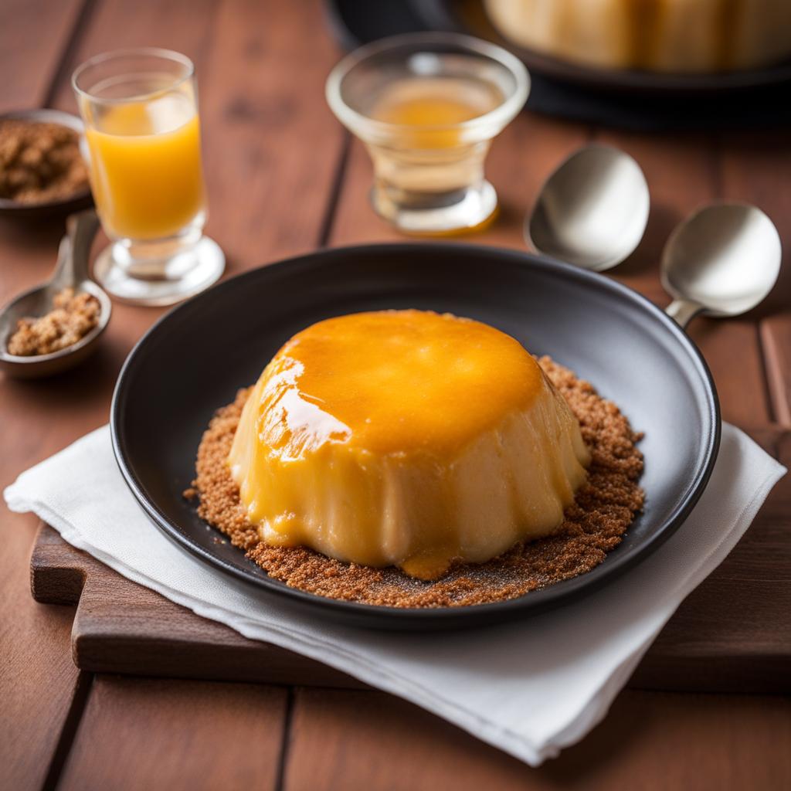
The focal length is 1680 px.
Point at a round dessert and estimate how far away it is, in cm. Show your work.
Pixel: (405, 443)
Opposite edges: (234, 439), (585, 449)
Size in the image = sqrt((585 - 234)^2 + (449 - 439)^2) = 351 px
Physical size ≈ 10.7 cm
Depth = focal length * physical size / size in the image = 1680 * 10.7 / 351 = 51.2 cm
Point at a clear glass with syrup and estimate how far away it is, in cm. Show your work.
Pixel: (429, 123)
Opposite edges: (420, 33), (440, 232)
Size in the image = sqrt((440 - 420)^2 + (232 - 33)^2) = 200 px
Physical size ≈ 8.3 cm
Depth = focal length * physical size / size in the image = 1680 * 8.3 / 200 = 69.7 cm
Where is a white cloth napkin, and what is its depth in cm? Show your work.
Pixel: (442, 667)
Opposite edges: (10, 507), (658, 629)
Size in the image = sqrt((658 - 10)^2 + (629 - 507)^2) = 659 px
Physical size ≈ 18.9 cm
Depth = focal length * physical size / size in the image = 1680 * 18.9 / 659 = 48.2 cm
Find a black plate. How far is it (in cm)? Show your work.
Pixel: (415, 281)
Opposite edges: (116, 390), (714, 390)
Size in the image = 714 - 116 = 598 px
Physical size ≈ 20.5 cm
Depth = focal length * physical size / size in the image = 1680 * 20.5 / 598 = 57.6 cm
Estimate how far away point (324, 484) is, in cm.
50.8
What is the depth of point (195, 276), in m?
0.661
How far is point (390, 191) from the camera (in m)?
0.691
